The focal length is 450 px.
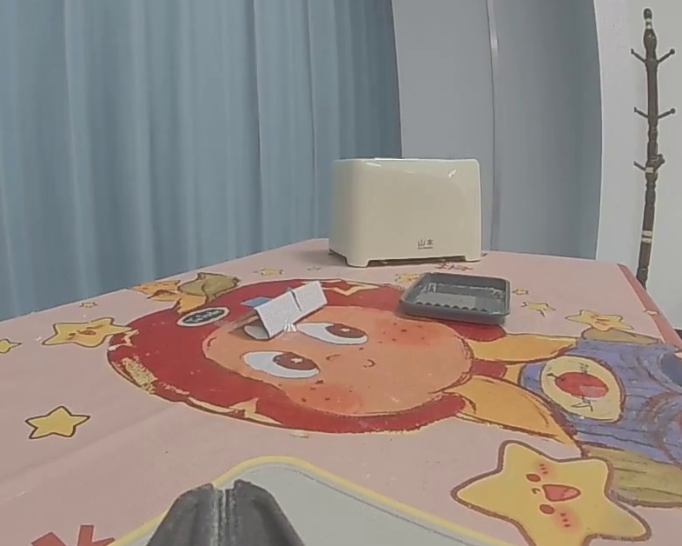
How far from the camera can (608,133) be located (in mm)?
1709

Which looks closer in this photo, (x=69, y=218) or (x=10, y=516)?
(x=10, y=516)

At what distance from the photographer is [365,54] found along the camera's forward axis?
240.0 cm

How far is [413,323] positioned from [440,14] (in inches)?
113.22

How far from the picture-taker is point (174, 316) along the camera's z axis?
42.9 cm

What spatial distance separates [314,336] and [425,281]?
21.5cm

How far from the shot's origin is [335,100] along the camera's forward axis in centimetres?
209.0

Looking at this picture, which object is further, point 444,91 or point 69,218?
point 444,91

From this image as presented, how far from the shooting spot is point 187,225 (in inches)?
51.78

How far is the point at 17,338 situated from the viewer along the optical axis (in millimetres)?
336

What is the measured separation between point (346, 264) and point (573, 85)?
97.13 inches

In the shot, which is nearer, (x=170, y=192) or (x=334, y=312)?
(x=334, y=312)

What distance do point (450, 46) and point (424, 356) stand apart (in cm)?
286.5

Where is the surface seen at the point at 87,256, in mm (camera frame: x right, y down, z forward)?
(-604, -38, 975)

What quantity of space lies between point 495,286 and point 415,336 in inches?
7.63

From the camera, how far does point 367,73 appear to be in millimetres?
2429

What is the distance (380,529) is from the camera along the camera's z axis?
17.0 centimetres

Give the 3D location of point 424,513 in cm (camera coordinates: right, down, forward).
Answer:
(3.9, 9.9, 18.1)

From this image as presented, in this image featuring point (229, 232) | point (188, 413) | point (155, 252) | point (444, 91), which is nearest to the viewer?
point (188, 413)

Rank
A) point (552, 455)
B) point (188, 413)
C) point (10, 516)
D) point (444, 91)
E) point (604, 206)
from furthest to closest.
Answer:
1. point (444, 91)
2. point (604, 206)
3. point (188, 413)
4. point (552, 455)
5. point (10, 516)

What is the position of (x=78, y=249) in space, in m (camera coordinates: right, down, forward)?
(-0.608, -0.054, 0.941)

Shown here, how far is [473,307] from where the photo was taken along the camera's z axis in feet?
1.469

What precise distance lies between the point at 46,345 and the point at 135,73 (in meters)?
0.958
